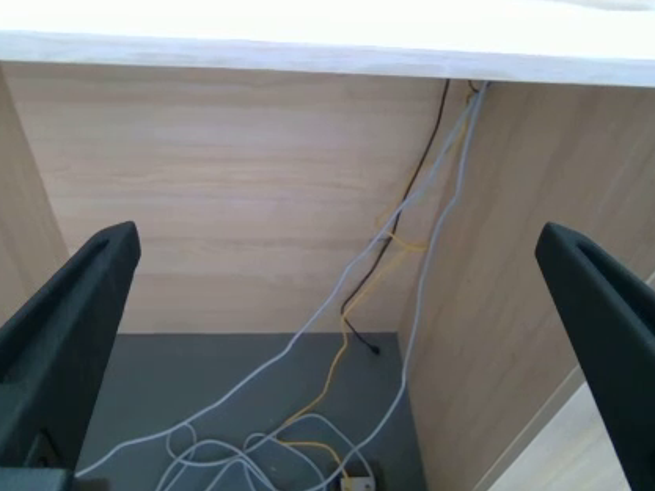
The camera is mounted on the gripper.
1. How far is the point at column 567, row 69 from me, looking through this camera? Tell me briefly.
About 0.302 m from the camera.
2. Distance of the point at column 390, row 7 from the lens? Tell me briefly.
Around 0.331 m.
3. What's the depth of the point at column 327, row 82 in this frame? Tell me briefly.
Close to 0.831 m.
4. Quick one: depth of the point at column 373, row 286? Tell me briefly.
1.163 m, roughly.
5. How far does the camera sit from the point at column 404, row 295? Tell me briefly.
Estimated at 1.195 m.
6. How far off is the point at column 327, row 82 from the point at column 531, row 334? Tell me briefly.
Somewhere around 0.478 m.
